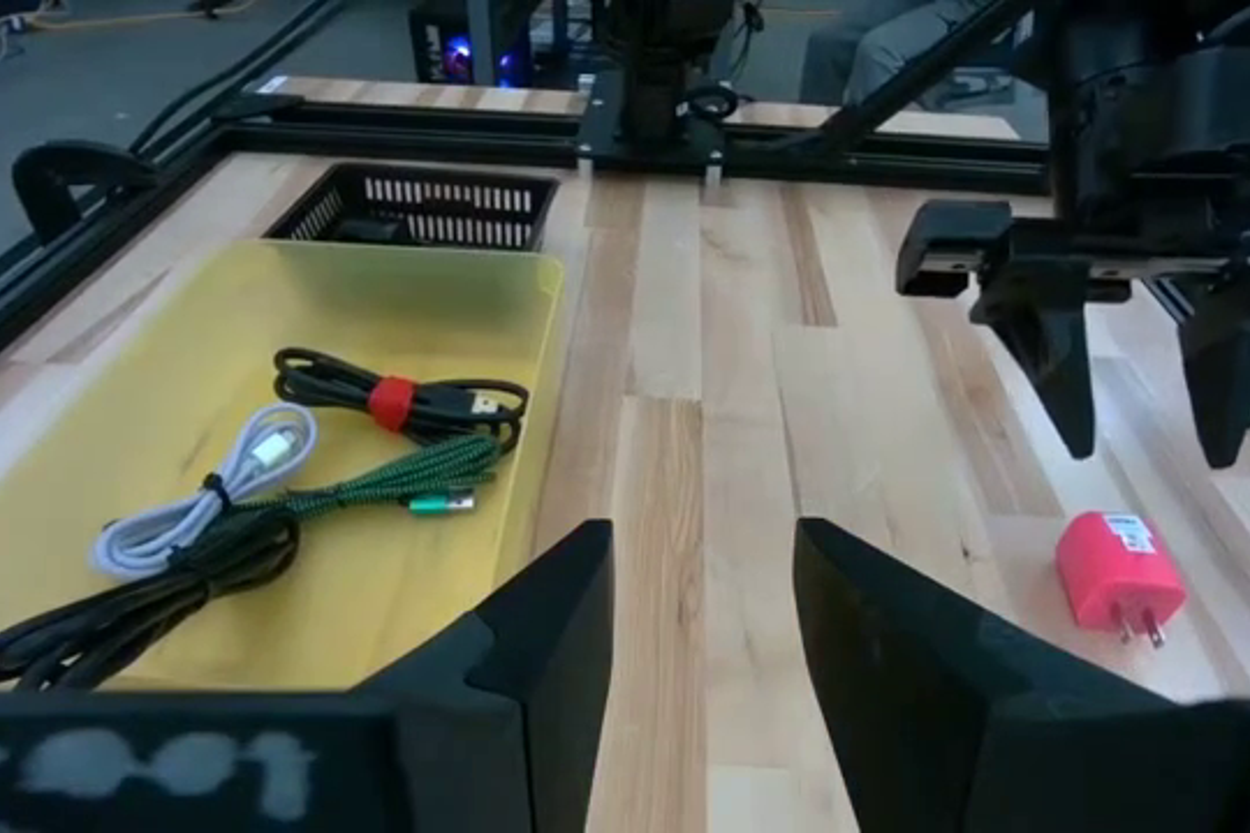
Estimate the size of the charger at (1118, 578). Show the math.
Real span ≈ 5.1 cm
Edges: (1103, 631), (1137, 516)
Span in the image = sqrt((1137 - 1103)^2 + (631 - 516)^2) = 120 px
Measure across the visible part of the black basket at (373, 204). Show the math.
Real span ≈ 14.8 cm
Edges: (299, 200), (544, 213)
Span in the image = sqrt((544 - 299)^2 + (213 - 200)^2) = 245 px
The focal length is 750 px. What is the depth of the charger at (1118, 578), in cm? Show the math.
Depth = focal length * real span / span in the image = 750 * 5.1 / 120 = 31.9 cm
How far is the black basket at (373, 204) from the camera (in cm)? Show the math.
Depth = focal length * real span / span in the image = 750 * 14.8 / 245 = 45.3 cm
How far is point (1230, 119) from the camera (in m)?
0.243
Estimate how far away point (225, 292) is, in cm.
39.4
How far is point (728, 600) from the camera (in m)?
0.321
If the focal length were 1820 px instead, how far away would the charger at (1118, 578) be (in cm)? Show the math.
Depth = focal length * real span / span in the image = 1820 * 5.1 / 120 = 77.3 cm
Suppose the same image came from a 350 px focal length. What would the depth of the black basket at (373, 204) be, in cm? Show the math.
Depth = focal length * real span / span in the image = 350 * 14.8 / 245 = 21.1 cm
